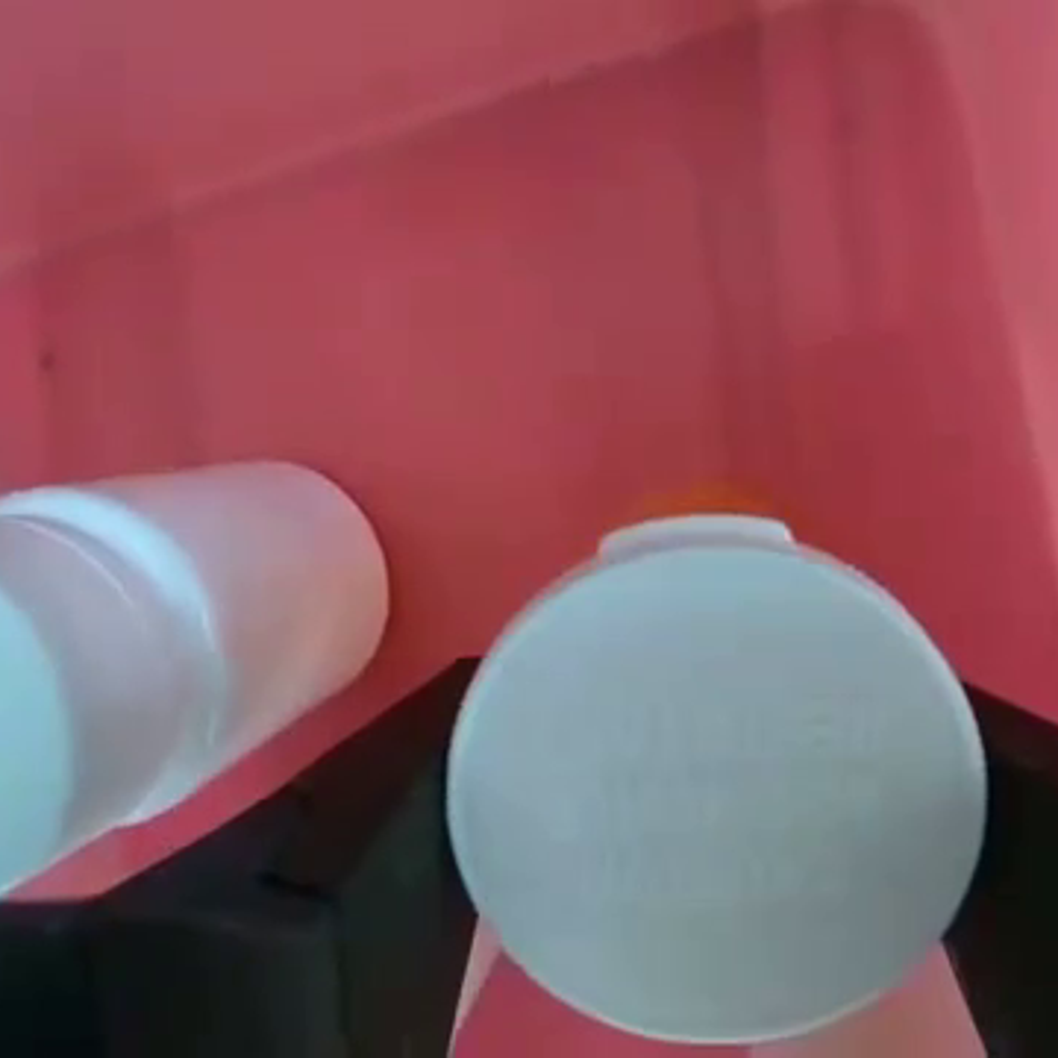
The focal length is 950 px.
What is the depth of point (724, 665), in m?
0.076
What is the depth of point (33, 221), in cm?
15.1
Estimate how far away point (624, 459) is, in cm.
14.5
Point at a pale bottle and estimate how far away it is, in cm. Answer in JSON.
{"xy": [39, 683], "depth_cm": 8.4}
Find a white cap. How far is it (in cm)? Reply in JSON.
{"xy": [709, 771], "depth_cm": 7.7}
